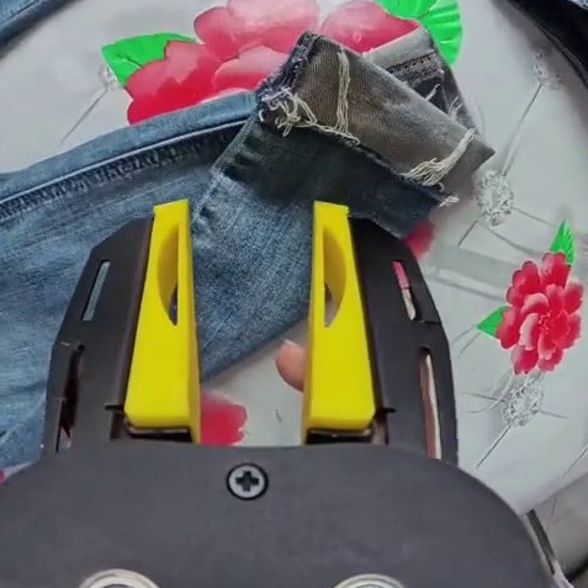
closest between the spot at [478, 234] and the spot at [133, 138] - The spot at [133, 138]
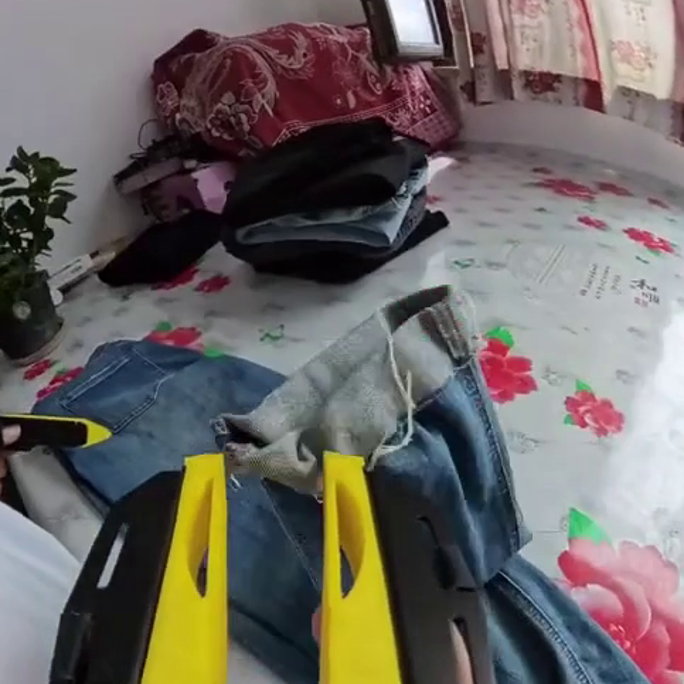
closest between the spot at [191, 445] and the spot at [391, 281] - The spot at [191, 445]
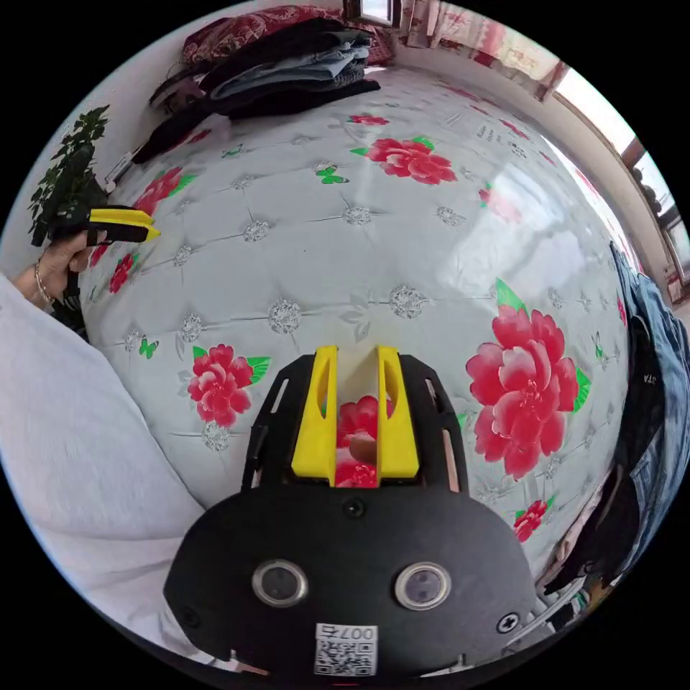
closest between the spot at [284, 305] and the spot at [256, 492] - The spot at [256, 492]
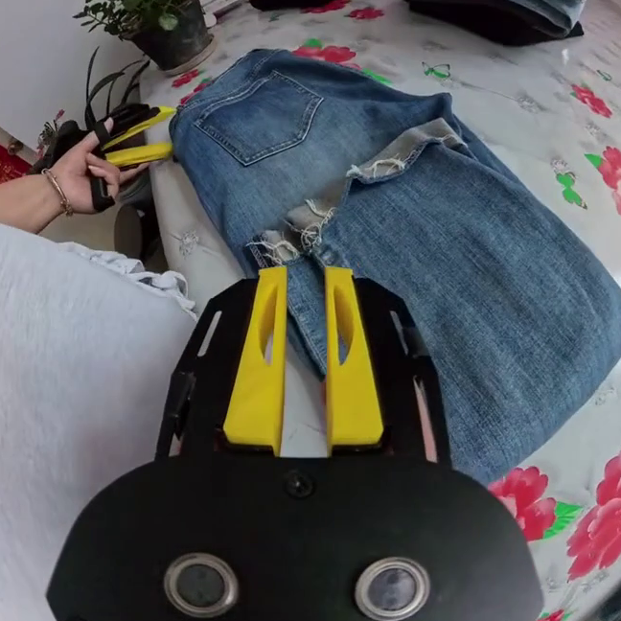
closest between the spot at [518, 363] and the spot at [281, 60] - The spot at [518, 363]
